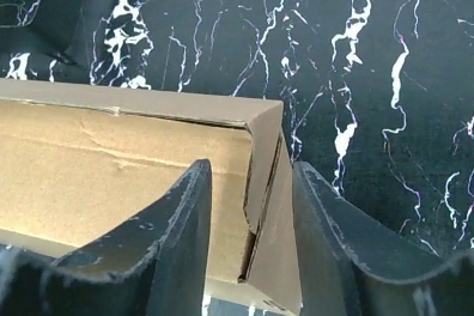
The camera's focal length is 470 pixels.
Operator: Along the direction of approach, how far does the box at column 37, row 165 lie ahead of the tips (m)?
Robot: 0.030 meters
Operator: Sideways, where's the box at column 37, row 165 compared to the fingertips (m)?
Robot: Left: 0.092 meters
